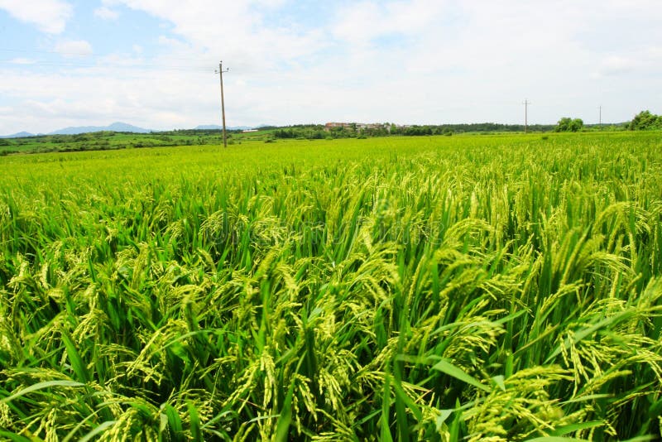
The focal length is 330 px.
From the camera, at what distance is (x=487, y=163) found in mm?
5617

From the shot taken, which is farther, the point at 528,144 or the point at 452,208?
the point at 528,144

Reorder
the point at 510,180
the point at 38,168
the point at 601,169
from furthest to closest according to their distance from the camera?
the point at 38,168 → the point at 601,169 → the point at 510,180

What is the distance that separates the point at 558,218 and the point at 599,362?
0.61 meters

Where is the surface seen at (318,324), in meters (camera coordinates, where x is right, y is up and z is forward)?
(-0.03, -0.28, 0.91)

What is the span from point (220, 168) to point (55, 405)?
18.9 ft

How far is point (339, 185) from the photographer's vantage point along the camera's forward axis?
3059 millimetres

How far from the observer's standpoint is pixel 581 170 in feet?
13.7

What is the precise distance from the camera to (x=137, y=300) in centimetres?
113

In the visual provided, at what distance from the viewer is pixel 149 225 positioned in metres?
2.62

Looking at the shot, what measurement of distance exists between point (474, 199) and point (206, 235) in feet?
4.90

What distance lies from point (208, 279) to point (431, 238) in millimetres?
902

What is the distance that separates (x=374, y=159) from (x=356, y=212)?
5741mm

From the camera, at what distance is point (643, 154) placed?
6.28 meters

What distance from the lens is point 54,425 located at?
802 millimetres

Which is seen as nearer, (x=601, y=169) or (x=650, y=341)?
(x=650, y=341)

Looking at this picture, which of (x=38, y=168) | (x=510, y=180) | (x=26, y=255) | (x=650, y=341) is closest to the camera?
(x=650, y=341)

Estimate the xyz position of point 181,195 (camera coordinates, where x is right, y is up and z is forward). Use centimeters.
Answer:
(-129, 22, 287)

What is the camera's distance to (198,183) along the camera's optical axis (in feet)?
12.1

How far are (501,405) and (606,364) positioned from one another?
48cm

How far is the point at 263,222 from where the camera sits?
1731 millimetres

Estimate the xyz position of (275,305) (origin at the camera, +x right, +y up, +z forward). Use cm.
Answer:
(-19, -30, 117)
